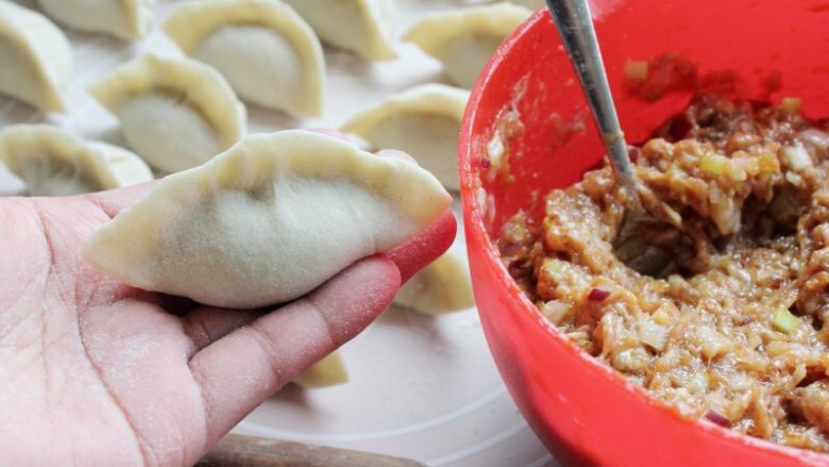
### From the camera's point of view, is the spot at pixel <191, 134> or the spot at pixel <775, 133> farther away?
The spot at pixel <191, 134>.

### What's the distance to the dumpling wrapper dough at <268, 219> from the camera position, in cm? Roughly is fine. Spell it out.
Thirty-five centimetres.

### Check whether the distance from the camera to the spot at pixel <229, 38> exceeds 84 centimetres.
Nope.

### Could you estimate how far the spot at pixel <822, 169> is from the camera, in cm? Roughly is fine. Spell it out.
Thirty-seven centimetres.

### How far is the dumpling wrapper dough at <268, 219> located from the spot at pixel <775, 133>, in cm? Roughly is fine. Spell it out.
Thirteen centimetres.

